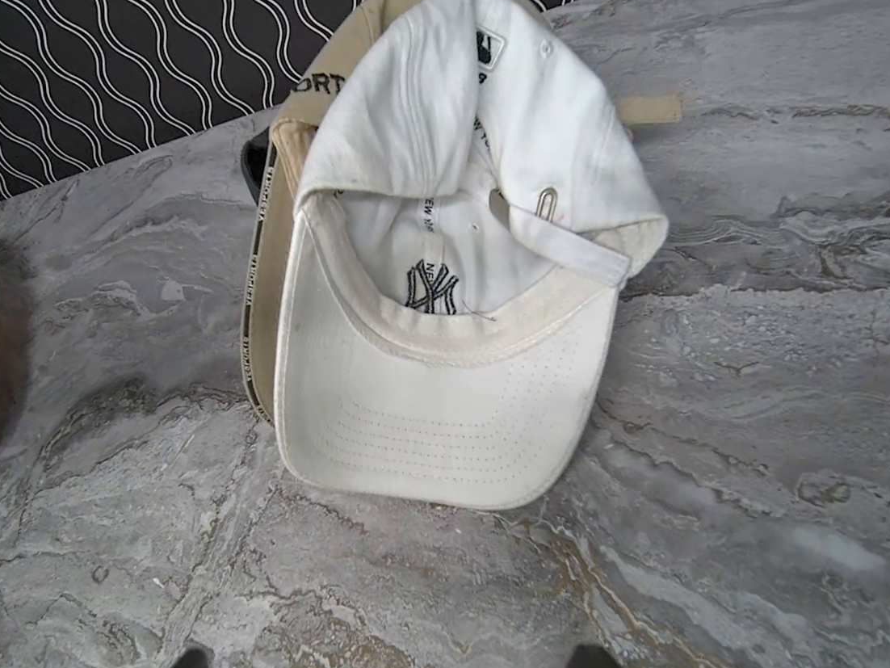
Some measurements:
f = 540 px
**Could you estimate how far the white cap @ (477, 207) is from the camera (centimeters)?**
33.8 cm.

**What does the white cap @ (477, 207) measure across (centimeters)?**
17.1 cm.

